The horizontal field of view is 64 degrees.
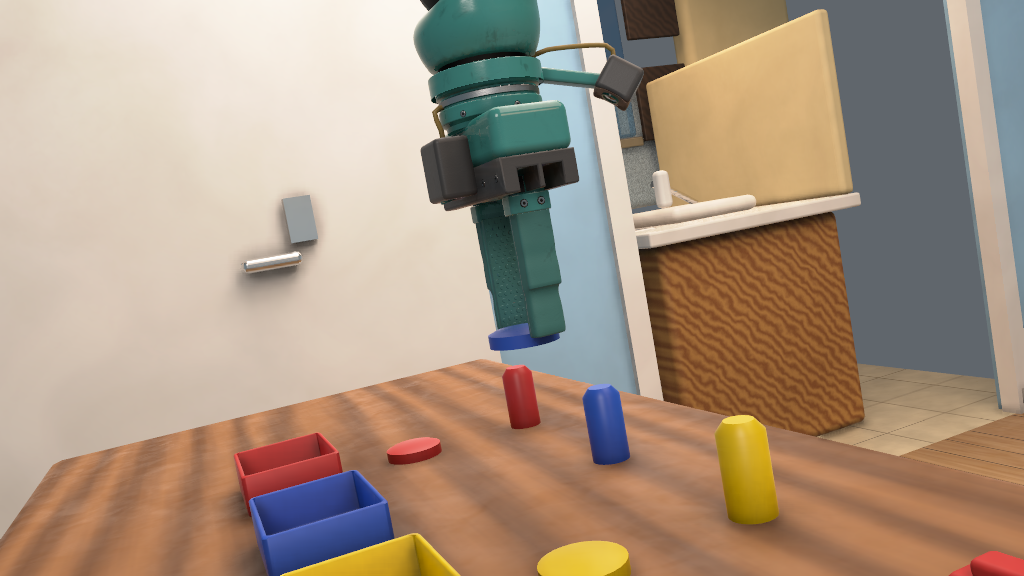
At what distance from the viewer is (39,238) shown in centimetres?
165.7

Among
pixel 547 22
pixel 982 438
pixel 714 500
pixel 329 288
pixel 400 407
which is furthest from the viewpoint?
pixel 982 438

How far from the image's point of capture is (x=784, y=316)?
9.717 ft

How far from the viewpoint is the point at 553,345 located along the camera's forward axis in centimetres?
222.6

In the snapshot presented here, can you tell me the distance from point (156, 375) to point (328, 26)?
0.86m

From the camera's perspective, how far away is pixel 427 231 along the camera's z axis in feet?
6.45

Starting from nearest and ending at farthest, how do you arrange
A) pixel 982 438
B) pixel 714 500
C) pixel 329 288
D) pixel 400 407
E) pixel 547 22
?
1. pixel 714 500
2. pixel 400 407
3. pixel 329 288
4. pixel 547 22
5. pixel 982 438

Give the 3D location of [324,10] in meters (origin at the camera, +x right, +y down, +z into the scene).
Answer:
(-0.429, -0.636, 1.873)

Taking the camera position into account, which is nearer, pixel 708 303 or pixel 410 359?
pixel 410 359

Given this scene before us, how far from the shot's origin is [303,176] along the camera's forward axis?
1.85 metres

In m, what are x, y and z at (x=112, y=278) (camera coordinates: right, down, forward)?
(-0.834, -0.020, 1.708)

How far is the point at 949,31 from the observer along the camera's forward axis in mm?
2888

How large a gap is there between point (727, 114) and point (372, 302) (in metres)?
2.17

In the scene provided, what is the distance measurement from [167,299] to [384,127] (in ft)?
2.03

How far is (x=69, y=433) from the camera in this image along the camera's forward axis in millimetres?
1678

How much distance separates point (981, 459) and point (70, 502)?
2.63m

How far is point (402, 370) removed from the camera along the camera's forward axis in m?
1.94

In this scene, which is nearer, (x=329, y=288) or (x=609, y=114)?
(x=329, y=288)

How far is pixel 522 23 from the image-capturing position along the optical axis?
1.543 ft

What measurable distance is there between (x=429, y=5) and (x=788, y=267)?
8.846ft

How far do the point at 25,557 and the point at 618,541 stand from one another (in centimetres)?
43.3

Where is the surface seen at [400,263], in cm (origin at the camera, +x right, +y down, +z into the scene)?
(-26.5, -5.8, 194.1)

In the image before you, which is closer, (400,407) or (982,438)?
(400,407)
